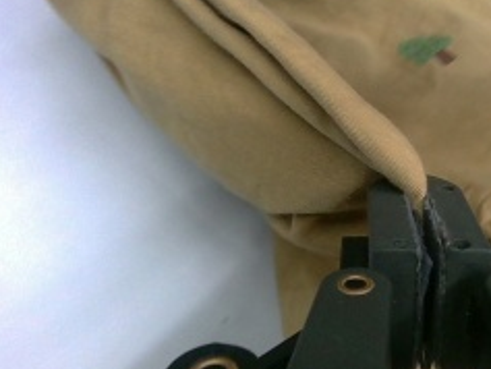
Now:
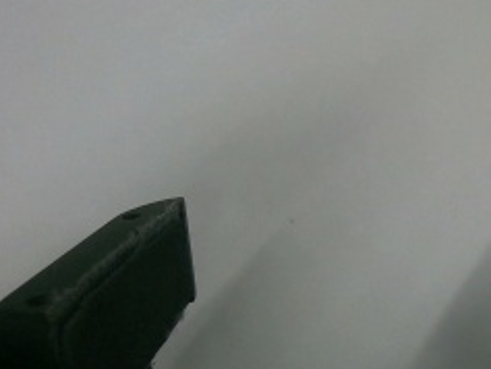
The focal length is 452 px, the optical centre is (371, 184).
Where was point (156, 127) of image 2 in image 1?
out of view
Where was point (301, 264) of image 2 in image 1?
out of view
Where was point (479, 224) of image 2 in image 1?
out of view
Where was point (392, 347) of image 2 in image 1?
out of view
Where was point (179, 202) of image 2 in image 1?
on the gripper
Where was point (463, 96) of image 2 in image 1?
out of view
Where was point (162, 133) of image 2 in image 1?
out of view
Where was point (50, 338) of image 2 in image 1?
on the gripper
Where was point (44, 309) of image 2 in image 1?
on the gripper
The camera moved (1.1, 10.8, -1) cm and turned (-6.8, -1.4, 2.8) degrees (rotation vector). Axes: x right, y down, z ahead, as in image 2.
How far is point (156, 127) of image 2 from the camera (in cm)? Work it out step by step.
In image 1: out of view, so can't triangulate
Estimated depth: about 13.1 cm
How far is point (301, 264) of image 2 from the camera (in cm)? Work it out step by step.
In image 1: out of view, so can't triangulate
Estimated depth: about 11.8 cm
